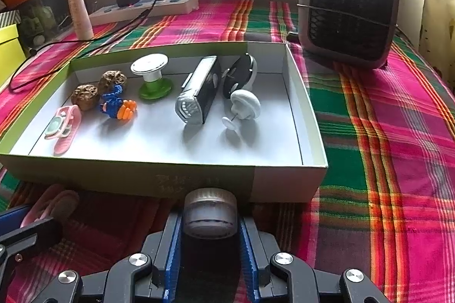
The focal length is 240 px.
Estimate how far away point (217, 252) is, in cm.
12.1
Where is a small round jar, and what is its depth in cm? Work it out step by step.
Location: (210, 211)
Edges: (182, 213), (238, 213)
Size in pixels = 238 - 182 = 56 px
Physical size ≈ 2.7 cm
Depth = focal length * physical size / size in pixels = 240 * 2.7 / 56 = 11.6 cm
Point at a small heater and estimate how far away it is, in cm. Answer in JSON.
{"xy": [348, 10], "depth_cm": 18.4}
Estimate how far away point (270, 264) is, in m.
0.08
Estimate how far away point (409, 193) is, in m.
0.12
